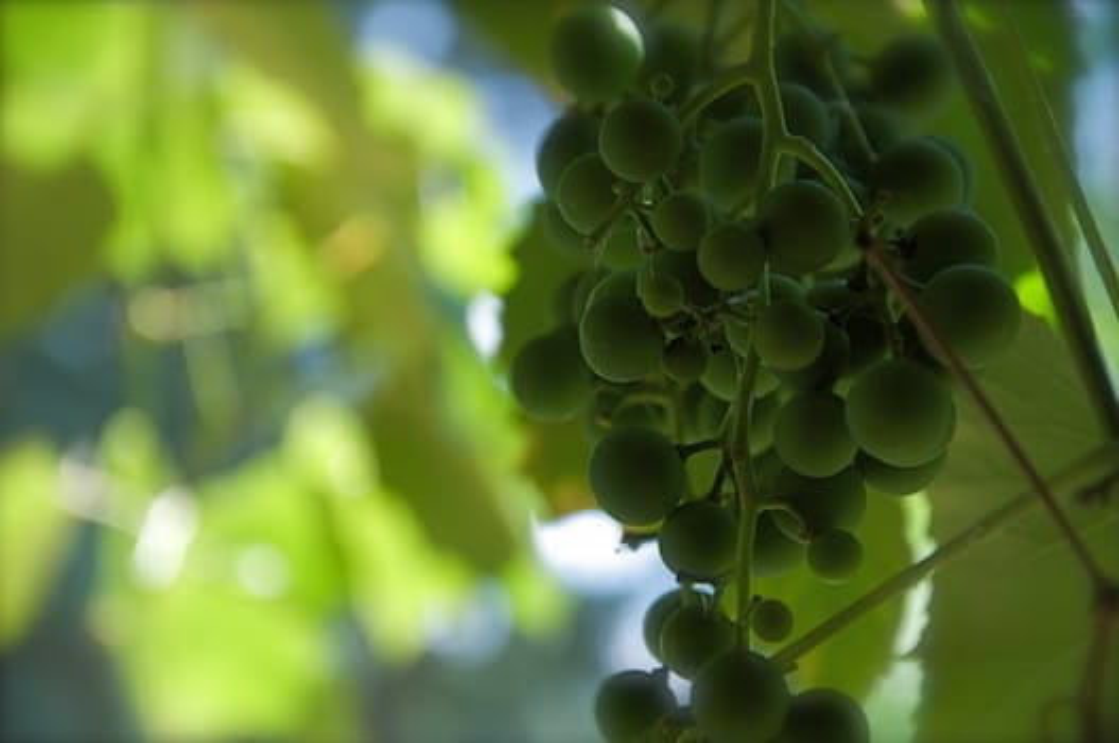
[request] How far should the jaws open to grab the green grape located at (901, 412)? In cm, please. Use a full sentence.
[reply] The green grape located at (901, 412) measures 1.4 centimeters across.
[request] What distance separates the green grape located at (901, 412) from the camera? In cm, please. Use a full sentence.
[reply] The distance from the camera to the green grape located at (901, 412) comes out to 31.1 centimeters.
